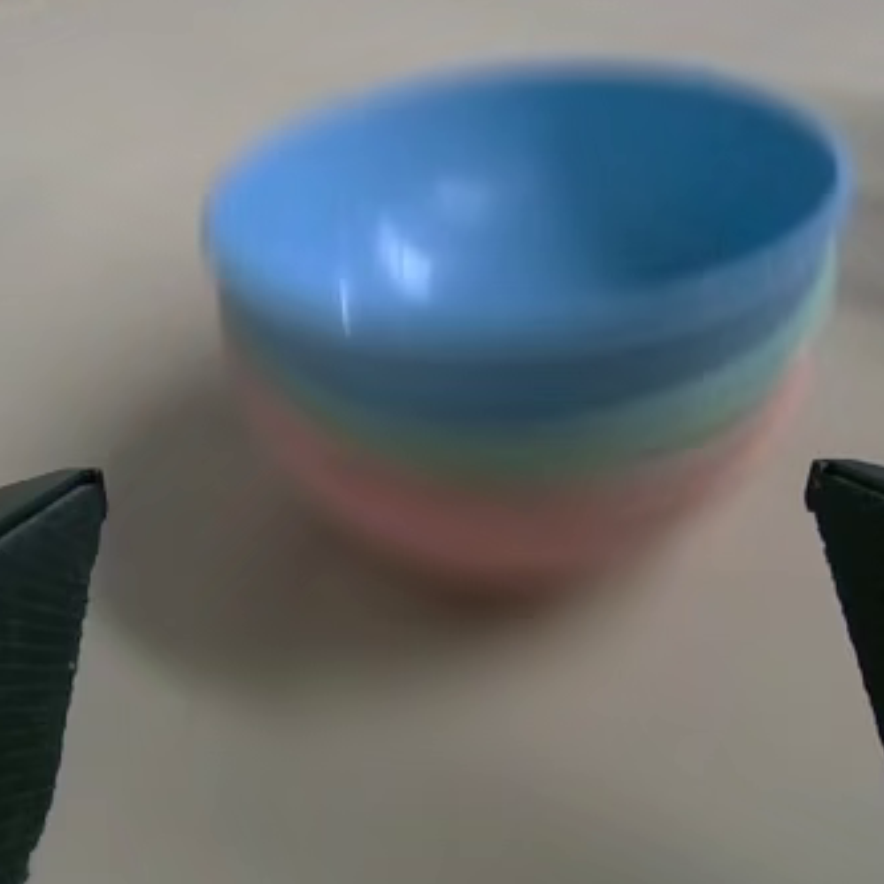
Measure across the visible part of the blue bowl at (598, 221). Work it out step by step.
Physical size: about 12.9 cm
Edges: (215, 195), (829, 238)
Size in pixels = sqrt((829 - 215)^2 + (238 - 195)^2) = 616 px
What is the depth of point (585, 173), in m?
0.277
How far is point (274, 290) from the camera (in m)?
0.199
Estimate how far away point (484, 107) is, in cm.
27.8
